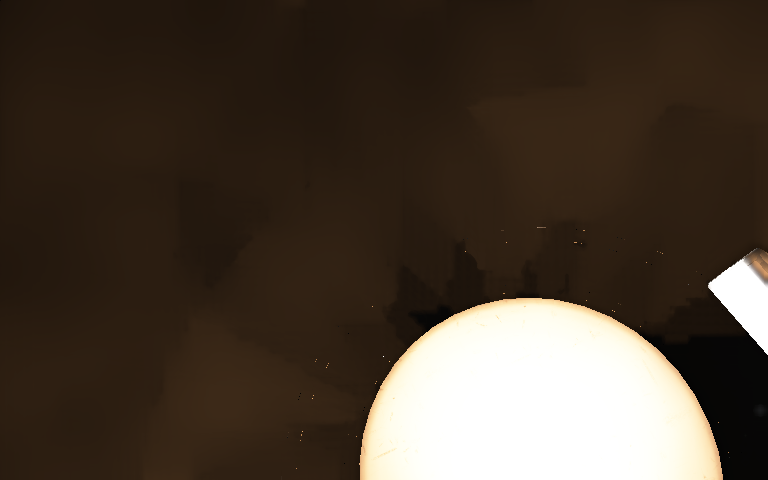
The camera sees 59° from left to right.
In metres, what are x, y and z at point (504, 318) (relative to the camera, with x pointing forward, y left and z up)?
(0.718, -0.128, -0.084)

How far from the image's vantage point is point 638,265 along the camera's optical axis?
528 millimetres

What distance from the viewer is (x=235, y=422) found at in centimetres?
40.0

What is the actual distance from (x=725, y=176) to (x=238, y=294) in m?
0.26

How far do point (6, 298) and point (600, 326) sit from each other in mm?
605

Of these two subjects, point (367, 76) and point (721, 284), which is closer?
point (367, 76)

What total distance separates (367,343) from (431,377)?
142 mm

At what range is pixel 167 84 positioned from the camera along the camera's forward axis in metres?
0.21

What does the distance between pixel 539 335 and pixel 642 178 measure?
0.35m

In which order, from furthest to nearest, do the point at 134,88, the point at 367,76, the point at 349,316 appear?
1. the point at 349,316
2. the point at 367,76
3. the point at 134,88

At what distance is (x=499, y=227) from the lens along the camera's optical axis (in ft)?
1.64

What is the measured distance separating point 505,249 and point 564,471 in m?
0.26

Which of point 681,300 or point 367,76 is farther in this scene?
point 681,300

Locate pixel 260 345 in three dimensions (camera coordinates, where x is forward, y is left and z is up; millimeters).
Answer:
(400, 73, -63)

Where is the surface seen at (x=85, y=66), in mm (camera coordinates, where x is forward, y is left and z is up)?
(180, 80, 46)

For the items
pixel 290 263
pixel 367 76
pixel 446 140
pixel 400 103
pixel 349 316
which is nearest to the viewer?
pixel 367 76

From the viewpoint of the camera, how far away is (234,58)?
0.715 feet

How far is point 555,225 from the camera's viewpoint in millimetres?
496

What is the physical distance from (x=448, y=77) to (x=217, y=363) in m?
0.19

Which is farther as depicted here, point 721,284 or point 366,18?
point 721,284

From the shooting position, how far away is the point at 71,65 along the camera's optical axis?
0.579 ft

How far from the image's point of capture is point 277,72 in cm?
23.6

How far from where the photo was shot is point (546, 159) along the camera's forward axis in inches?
15.10
